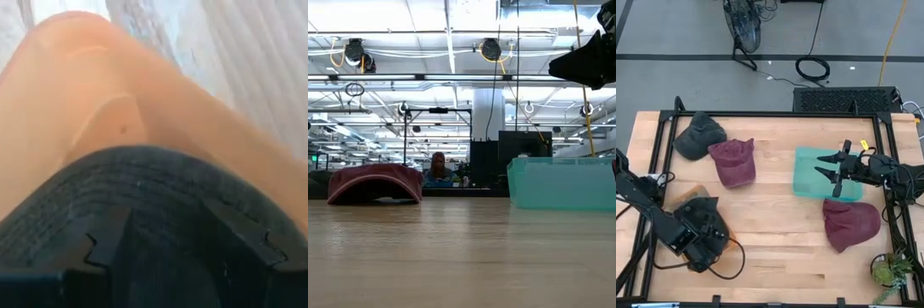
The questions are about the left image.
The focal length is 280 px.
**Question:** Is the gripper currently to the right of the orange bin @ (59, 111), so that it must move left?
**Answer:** Yes

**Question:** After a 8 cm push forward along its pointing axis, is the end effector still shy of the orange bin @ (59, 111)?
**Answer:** No

